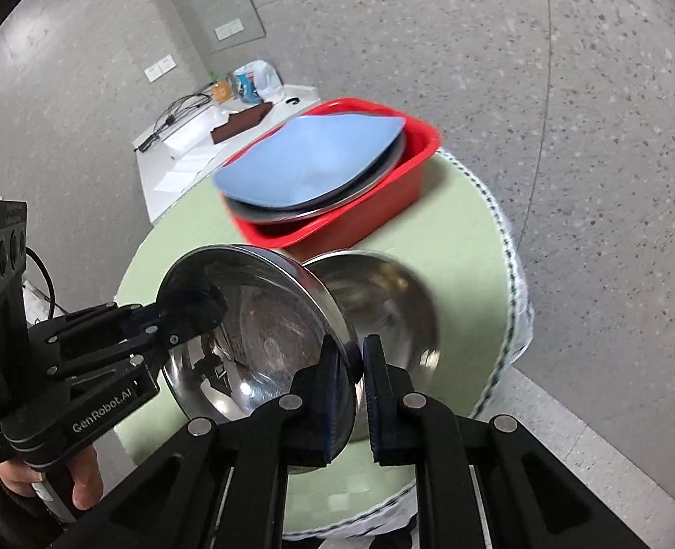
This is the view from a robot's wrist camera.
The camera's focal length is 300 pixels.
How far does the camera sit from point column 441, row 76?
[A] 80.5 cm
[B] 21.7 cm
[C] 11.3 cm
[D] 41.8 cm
[D] 41.8 cm
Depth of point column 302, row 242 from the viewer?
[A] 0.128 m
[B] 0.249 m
[B] 0.249 m
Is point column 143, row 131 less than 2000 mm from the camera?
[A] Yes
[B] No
[A] Yes
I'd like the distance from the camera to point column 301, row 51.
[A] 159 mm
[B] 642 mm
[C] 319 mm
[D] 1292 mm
[B] 642 mm
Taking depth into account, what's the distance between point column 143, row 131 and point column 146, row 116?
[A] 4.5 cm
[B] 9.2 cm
[B] 9.2 cm
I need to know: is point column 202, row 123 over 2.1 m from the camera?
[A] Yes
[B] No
[B] No
